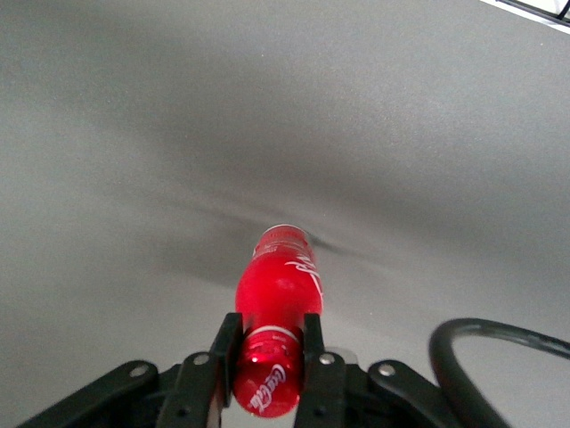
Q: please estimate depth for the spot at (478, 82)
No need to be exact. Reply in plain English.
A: 0.28 meters.
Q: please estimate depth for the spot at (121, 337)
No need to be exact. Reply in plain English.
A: 0.31 meters.
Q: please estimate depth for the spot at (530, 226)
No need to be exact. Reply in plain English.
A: 0.30 meters.
